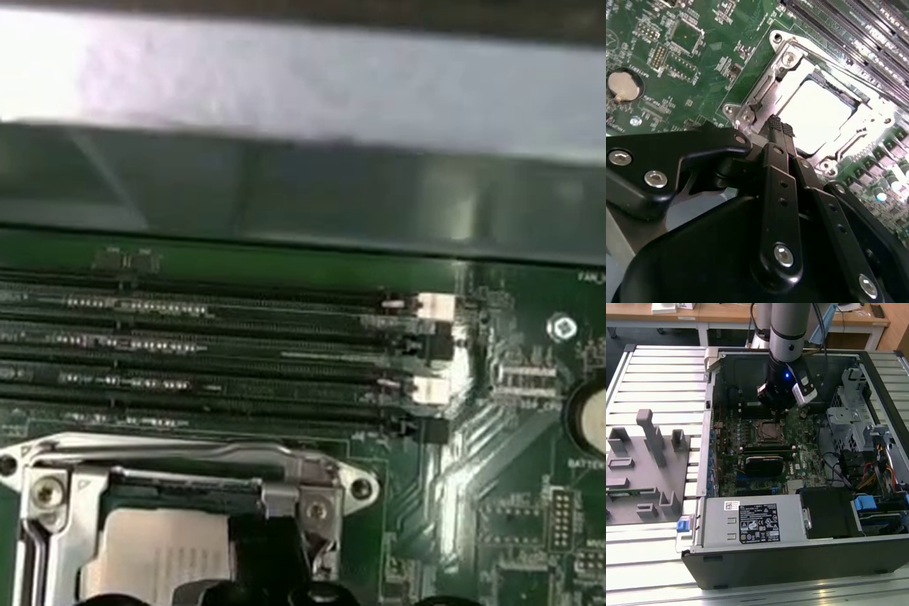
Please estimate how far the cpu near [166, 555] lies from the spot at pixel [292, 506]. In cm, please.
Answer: 3.4
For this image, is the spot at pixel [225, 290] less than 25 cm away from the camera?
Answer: yes
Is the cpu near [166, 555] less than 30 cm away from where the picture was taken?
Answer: yes
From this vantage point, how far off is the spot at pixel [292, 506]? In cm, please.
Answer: 18.0
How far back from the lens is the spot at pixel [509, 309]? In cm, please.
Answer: 19.7
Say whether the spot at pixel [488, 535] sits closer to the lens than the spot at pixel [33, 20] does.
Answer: no
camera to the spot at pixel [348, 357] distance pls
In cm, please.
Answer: 18.8
